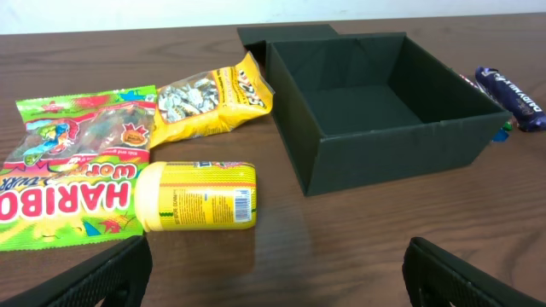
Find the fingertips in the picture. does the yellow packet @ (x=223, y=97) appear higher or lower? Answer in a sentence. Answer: In the picture, the yellow packet @ (x=223, y=97) appears higher than the fingertips.
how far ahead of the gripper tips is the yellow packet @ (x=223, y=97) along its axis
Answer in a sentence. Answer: The approach-axis offset between the TCP and the yellow packet @ (x=223, y=97) is 24.8 cm.
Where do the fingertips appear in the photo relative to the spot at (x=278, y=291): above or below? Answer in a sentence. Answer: The fingertips appear above the spot at (x=278, y=291) in the photo.
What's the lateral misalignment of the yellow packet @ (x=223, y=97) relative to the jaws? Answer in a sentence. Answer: I need to move sideways to line up with the yellow packet @ (x=223, y=97), and the move is 6.1 cm left.
